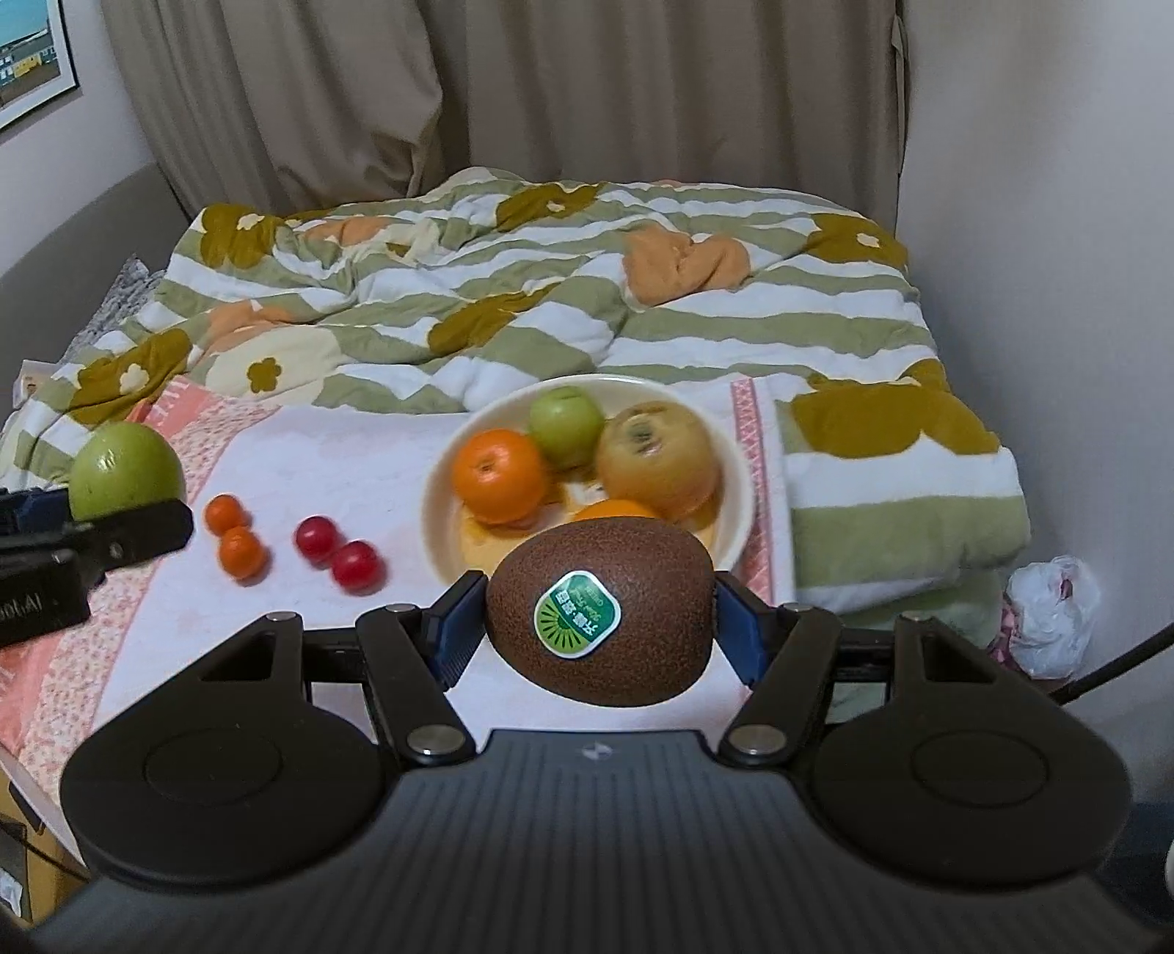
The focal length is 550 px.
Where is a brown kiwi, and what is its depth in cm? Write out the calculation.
Pixel: (650, 568)
Edges: (488, 612), (712, 612)
Apparent size = 712 − 488 = 224 px
Actual size ≈ 5.1 cm
Depth = focal length × actual size ÷ apparent size = 550 × 5.1 ÷ 224 = 12.5 cm
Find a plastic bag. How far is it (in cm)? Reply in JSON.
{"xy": [1054, 597], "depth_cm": 48.3}
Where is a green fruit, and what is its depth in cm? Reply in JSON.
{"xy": [128, 468], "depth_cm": 13.9}
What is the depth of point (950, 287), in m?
0.867
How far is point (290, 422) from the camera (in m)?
0.461
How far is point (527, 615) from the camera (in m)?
0.115
